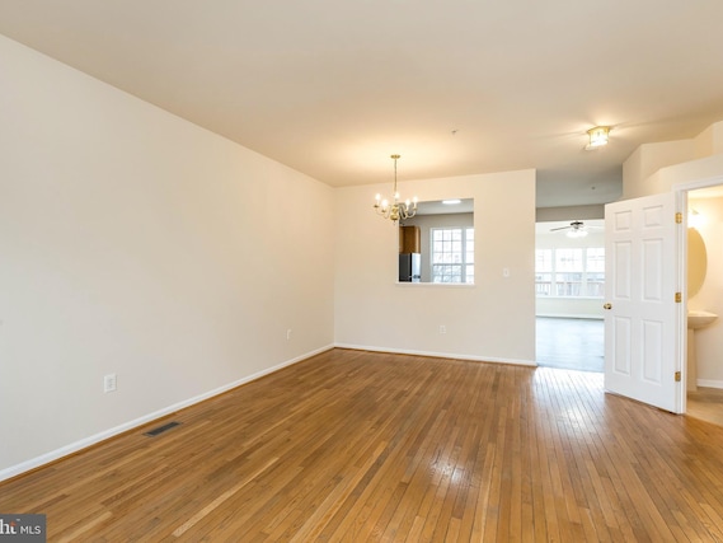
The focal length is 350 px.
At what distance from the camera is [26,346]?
2.31 meters

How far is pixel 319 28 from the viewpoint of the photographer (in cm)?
208

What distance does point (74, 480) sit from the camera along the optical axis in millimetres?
2225

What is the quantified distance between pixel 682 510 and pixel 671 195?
9.01 feet

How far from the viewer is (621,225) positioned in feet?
12.4

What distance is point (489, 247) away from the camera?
5091mm

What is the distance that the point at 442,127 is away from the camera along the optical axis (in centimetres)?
346

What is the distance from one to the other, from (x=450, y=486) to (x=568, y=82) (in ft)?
9.76

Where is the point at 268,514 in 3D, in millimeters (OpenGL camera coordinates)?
(-507, -1330, -1915)

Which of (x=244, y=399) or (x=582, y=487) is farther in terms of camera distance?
(x=244, y=399)

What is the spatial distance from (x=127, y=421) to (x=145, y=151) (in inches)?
89.4

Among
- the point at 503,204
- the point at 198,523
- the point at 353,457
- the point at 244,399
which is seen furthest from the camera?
the point at 503,204

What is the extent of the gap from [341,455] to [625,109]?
374 cm

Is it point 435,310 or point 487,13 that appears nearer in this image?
point 487,13

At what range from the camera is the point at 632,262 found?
3.65 m

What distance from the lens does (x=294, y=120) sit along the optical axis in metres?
3.33

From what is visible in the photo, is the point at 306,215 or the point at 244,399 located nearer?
the point at 244,399

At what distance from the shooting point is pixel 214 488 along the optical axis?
7.03 feet

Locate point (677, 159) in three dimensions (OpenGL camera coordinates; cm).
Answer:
(346, 122, -377)

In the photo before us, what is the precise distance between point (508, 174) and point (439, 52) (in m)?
3.17

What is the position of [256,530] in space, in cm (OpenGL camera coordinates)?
(-54, -132, -178)

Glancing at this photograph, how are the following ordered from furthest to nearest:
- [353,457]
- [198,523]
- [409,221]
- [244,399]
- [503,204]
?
1. [409,221]
2. [503,204]
3. [244,399]
4. [353,457]
5. [198,523]

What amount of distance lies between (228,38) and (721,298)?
217 inches
